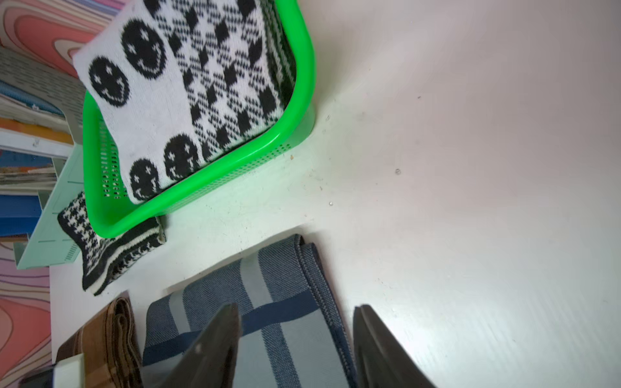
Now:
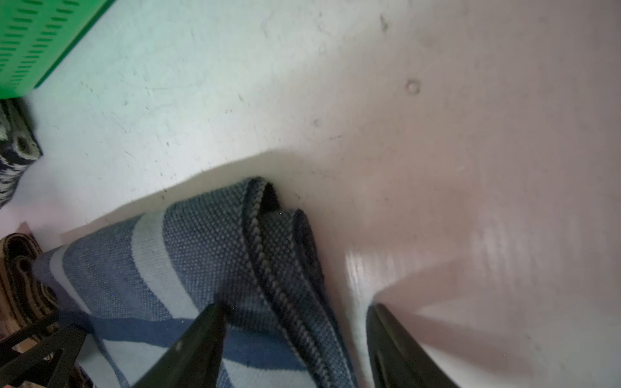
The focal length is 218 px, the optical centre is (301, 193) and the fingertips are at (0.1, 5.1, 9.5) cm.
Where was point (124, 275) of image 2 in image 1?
[232, 287]
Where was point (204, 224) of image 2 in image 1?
[279, 250]
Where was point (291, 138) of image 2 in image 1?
[314, 215]
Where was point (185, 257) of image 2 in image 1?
[270, 265]
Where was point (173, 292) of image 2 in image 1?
[258, 290]
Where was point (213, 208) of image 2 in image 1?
[281, 244]
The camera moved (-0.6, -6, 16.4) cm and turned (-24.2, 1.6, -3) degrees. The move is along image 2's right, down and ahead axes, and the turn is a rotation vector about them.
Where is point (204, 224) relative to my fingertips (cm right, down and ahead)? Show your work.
Match in image 1: (279, 250)
Lens distortion: small, but non-square pixels can throw off triangulation
Depth by eye ≈ 9.1 cm
Right of the camera = (x - centre x) * depth / focal length = (204 - 301) * 9.1 / 218 = -4.0 cm
Down from the camera = (y - centre y) * depth / focal length = (224 - 193) * 9.1 / 218 = 1.3 cm
Offset = (right, down, depth) - fingertips = (-4.0, 1.3, 9.1) - (0.1, 5.1, 9.5) = (-4.1, -3.8, -0.4) cm
Is that point where the fingertips would close? no
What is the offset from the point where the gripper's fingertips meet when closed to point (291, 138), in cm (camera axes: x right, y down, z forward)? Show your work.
Match in image 1: (314, 215)
Lens distortion: small, but non-square pixels can throw off triangulation
Depth by eye ≈ 9.3 cm
Right of the camera ≈ -0.4 cm
Down from the camera ≈ -2.2 cm
Offset = (right, down, depth) - fingertips = (-0.4, -2.2, 9.3) - (0.1, 5.1, 9.5) = (-0.5, -7.3, -0.2) cm
Is that point where the fingertips would close? no
